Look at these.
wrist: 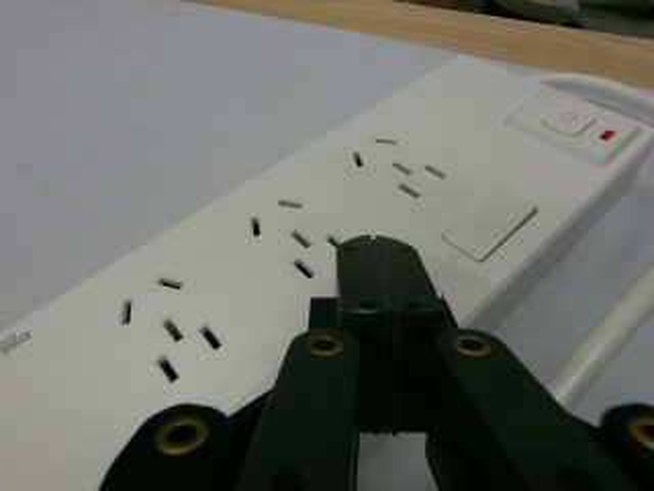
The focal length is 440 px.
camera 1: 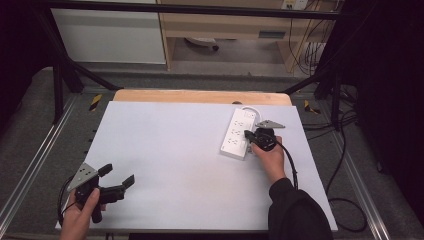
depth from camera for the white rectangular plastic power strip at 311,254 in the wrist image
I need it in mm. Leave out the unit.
128
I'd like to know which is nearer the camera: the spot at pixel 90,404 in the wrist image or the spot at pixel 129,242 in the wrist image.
spot at pixel 90,404 in the wrist image
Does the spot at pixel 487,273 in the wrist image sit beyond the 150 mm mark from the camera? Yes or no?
no
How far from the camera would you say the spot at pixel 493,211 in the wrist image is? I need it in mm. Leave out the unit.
132
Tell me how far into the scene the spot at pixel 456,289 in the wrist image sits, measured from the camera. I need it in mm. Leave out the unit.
116
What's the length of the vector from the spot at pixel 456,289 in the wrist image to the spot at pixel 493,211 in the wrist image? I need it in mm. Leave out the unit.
31
